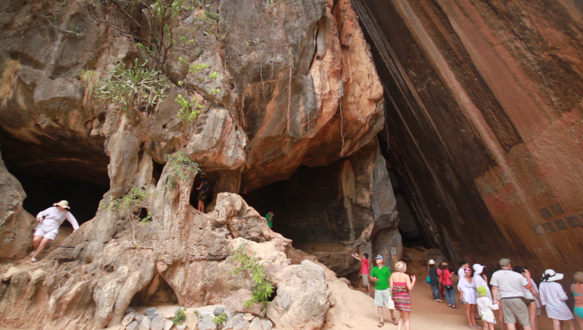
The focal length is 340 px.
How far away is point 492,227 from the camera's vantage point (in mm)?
8965

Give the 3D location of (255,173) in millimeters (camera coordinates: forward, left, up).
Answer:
(8945, 939, -220)

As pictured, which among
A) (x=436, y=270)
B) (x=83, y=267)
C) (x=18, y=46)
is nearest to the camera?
(x=83, y=267)

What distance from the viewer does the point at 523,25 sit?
5919mm

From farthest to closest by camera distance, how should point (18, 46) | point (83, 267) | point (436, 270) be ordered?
point (436, 270) > point (18, 46) > point (83, 267)

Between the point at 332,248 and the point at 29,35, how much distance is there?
8546 millimetres

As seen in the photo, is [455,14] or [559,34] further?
[455,14]

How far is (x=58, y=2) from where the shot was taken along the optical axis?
669cm

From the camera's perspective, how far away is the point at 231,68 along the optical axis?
23.6ft

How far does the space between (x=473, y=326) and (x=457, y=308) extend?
1671 millimetres

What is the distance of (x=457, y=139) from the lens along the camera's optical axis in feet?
27.9

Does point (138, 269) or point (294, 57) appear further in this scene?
point (294, 57)

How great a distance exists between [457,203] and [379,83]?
4368 millimetres

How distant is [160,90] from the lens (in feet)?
21.1

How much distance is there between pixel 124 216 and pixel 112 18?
4079 millimetres

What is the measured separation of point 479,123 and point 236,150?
5308mm

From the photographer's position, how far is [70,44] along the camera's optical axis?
660 cm

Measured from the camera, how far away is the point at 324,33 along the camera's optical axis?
7.96 metres

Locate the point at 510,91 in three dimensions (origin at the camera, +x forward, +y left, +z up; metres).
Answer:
(6.58, -4.18, 1.40)

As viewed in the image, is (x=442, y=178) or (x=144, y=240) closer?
(x=144, y=240)

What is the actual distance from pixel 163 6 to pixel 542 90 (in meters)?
7.16

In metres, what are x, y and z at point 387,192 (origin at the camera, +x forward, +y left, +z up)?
(10.26, -2.84, -0.80)

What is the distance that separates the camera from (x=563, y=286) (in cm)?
717
